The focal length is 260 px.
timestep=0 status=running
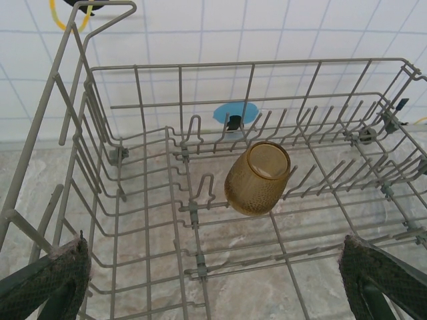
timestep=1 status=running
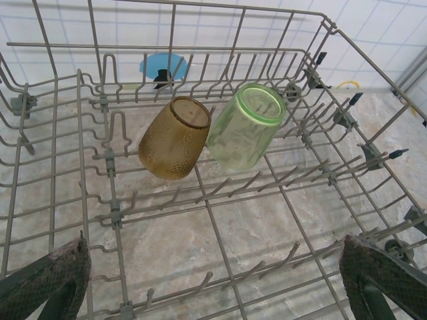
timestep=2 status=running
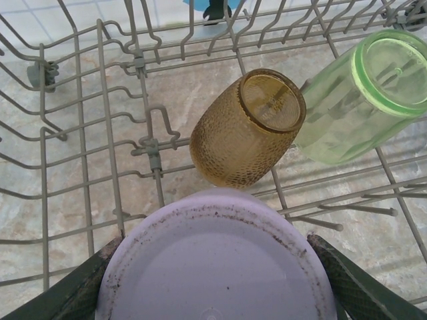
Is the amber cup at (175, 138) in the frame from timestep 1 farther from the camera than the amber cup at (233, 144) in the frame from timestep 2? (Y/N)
Y

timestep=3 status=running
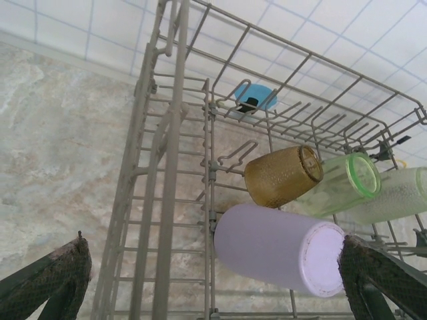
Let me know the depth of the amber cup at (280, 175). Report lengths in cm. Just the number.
31.0

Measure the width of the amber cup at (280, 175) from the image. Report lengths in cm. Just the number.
6.6

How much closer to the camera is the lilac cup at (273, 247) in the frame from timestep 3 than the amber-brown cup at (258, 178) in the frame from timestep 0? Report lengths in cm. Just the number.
5.0

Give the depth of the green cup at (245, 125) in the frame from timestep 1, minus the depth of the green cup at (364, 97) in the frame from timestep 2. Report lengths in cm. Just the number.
13.3

